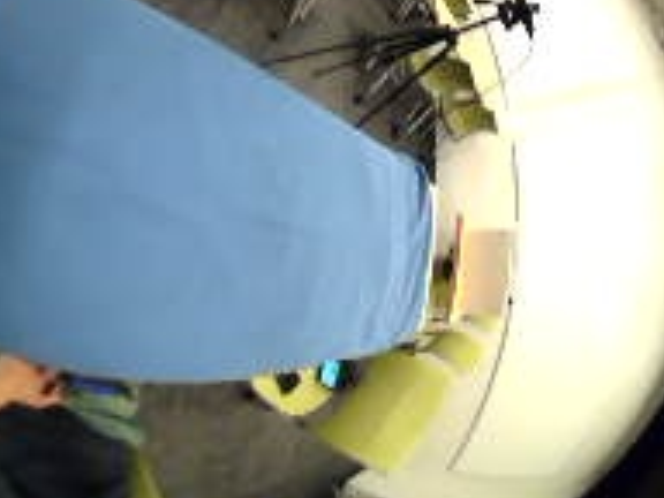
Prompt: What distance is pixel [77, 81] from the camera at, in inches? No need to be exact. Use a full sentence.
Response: Measured from the camera, pixel [77, 81] is 5 inches away.

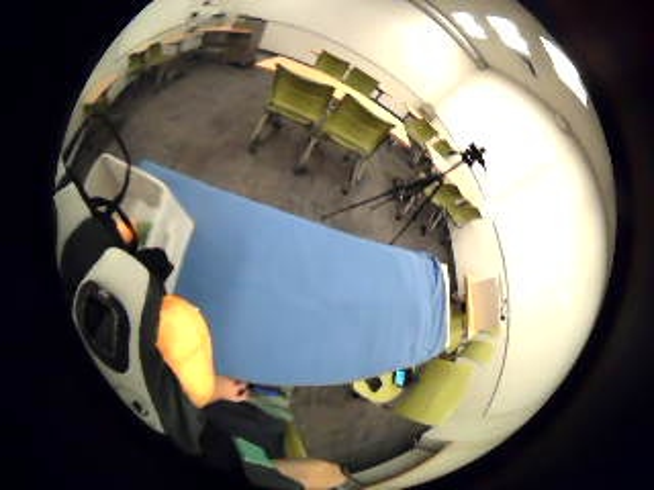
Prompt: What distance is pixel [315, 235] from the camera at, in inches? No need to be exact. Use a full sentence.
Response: Measured from the camera, pixel [315, 235] is 17 inches away.

